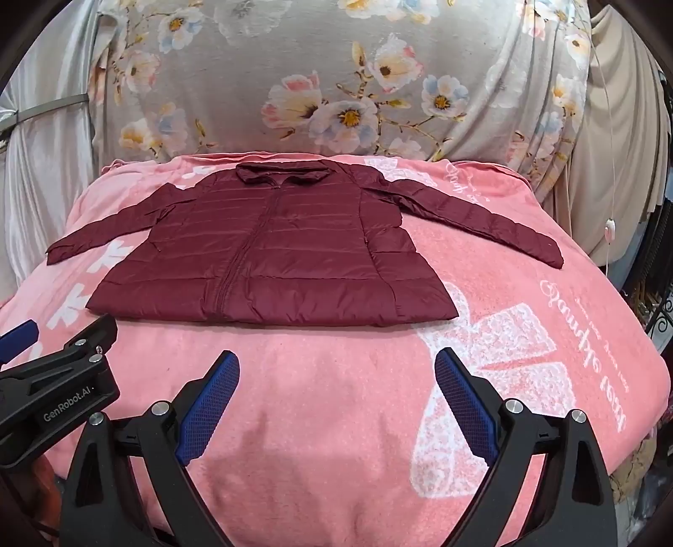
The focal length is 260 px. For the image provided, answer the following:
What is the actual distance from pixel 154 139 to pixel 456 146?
38.48 inches

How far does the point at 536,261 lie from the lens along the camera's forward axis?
40.1 centimetres

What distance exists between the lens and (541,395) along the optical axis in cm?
20.1

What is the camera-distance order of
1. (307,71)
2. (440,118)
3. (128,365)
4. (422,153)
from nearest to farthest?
(128,365) < (307,71) < (440,118) < (422,153)

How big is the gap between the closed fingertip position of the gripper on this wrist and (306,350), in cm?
13.3

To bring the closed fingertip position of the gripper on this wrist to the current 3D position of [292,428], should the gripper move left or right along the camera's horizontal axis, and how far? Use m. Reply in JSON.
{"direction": "left", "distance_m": 0.040}

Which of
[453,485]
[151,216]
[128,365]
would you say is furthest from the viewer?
[151,216]

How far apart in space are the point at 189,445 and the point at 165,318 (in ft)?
0.811

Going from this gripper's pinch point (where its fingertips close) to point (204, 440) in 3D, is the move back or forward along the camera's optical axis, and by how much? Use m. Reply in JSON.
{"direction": "back", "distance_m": 0.055}

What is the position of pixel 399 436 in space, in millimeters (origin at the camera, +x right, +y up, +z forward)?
(52, -129, 188)

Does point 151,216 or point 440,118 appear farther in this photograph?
point 440,118

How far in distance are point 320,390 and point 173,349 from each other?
0.553ft

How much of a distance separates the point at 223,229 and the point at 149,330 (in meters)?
0.221

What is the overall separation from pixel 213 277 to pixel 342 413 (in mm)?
220

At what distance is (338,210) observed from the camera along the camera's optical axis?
46.2 centimetres

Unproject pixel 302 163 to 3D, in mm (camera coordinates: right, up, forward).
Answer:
(-94, 310, 626)

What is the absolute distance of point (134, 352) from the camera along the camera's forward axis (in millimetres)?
228

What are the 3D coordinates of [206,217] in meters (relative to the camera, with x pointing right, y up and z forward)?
(-0.257, 0.128, 0.453)

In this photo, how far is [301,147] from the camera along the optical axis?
701 mm

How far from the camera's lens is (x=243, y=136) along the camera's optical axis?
638mm

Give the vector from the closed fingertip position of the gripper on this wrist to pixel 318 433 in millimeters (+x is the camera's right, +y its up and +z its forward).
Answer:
(-17, -88, 61)

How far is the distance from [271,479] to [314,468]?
3.6 centimetres

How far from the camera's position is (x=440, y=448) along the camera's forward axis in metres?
0.176

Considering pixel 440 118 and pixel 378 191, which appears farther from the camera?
pixel 440 118

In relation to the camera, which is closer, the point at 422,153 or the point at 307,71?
the point at 307,71

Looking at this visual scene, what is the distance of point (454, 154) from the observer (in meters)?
0.728

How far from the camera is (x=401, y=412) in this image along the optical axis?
20.5 cm
